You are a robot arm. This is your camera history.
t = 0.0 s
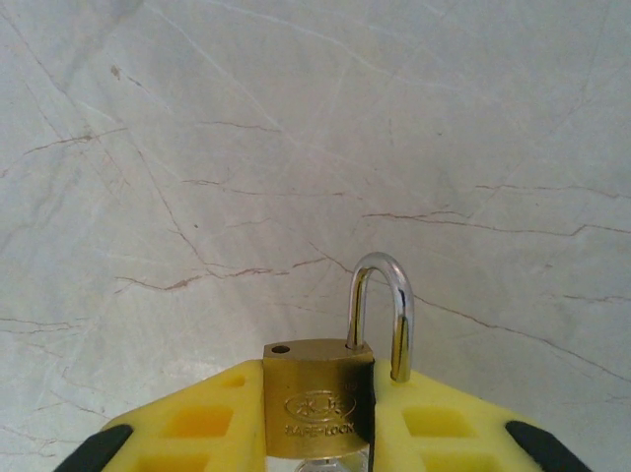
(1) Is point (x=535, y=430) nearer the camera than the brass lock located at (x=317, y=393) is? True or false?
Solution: True
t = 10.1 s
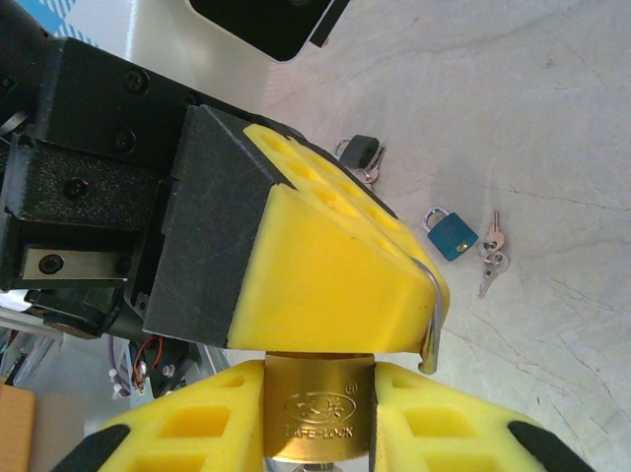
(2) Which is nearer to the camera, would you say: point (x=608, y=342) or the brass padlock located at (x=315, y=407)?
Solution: The brass padlock located at (x=315, y=407) is closest.
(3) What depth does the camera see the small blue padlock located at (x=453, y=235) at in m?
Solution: Estimated at 0.252 m.
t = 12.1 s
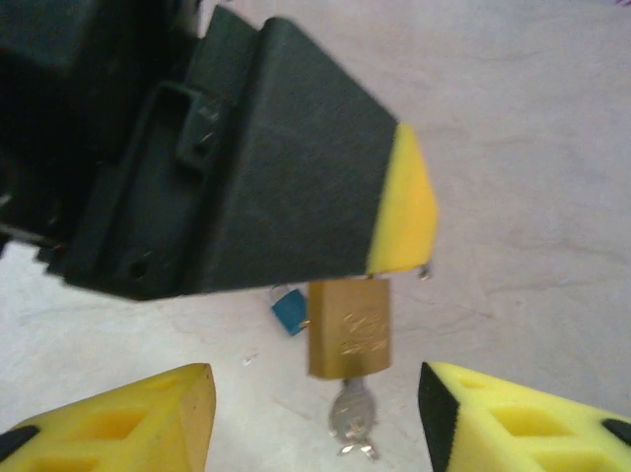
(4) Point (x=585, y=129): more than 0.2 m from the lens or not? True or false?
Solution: True
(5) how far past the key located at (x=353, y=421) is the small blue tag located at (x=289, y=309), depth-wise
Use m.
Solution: That's about 0.168 m.
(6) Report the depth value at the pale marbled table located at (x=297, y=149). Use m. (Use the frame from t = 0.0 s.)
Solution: The camera is 0.103 m from the pale marbled table located at (x=297, y=149).
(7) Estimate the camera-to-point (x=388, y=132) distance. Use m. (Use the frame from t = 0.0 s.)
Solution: The camera is 0.098 m from point (x=388, y=132).
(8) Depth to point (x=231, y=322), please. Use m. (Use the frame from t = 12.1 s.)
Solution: I'd say 0.279 m.
